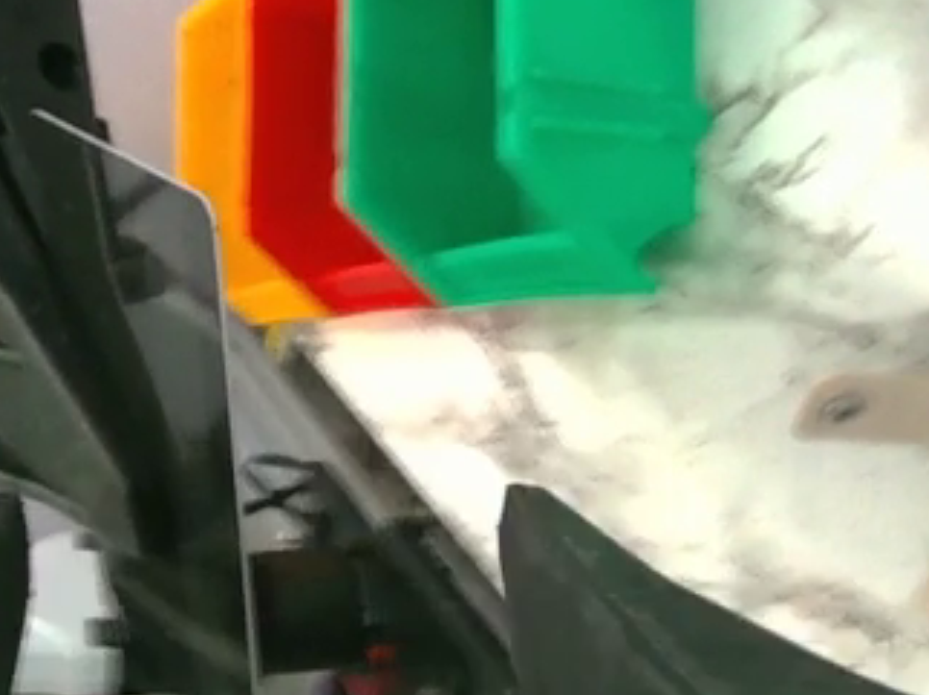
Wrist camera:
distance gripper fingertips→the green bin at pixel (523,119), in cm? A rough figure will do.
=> 21 centimeters
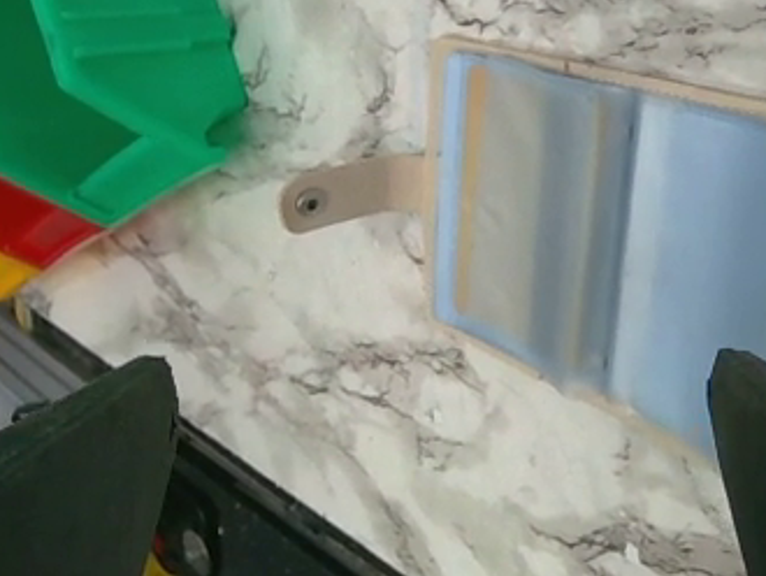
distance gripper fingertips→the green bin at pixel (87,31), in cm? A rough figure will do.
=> 26 centimeters
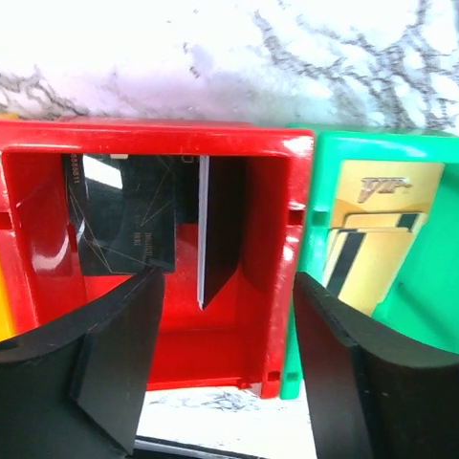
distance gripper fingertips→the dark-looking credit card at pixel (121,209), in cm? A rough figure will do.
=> 8 centimeters
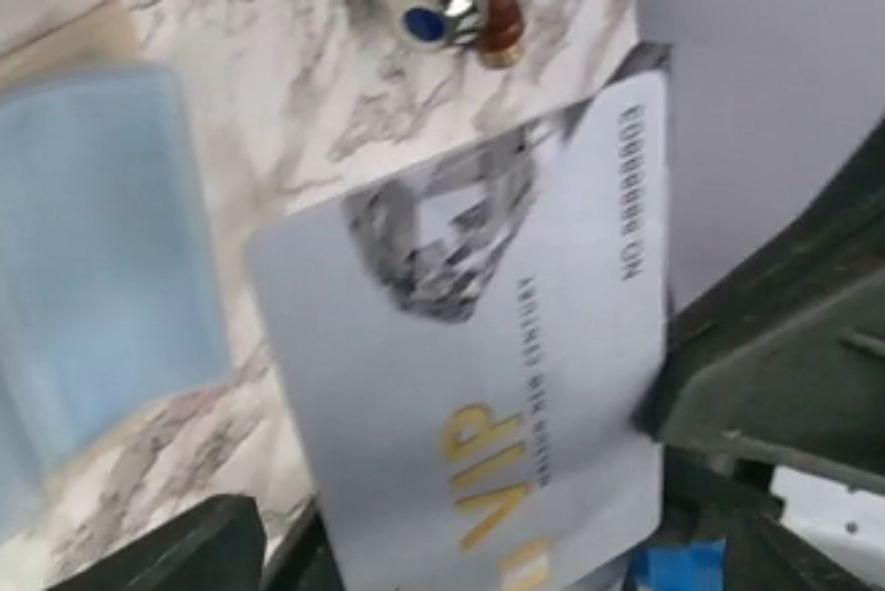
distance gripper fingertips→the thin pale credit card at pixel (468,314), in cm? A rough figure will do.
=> 4 centimeters
